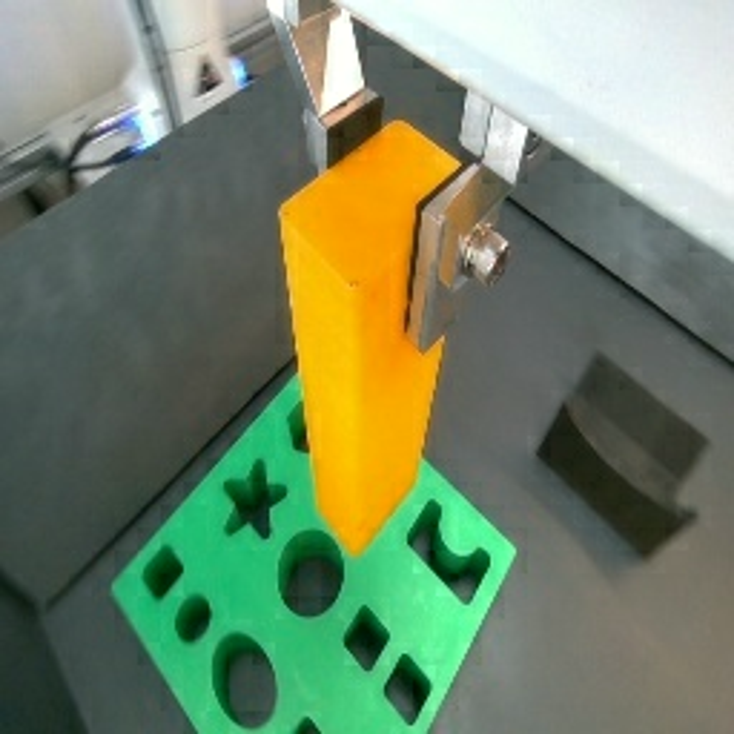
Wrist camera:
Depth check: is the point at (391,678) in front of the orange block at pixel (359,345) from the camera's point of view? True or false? false
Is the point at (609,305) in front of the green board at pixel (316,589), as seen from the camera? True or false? false
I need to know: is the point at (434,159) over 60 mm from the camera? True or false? true
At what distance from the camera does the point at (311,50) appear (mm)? approx. 117 mm
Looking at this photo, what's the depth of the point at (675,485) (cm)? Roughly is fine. approx. 44 cm
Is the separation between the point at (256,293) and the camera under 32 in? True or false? true
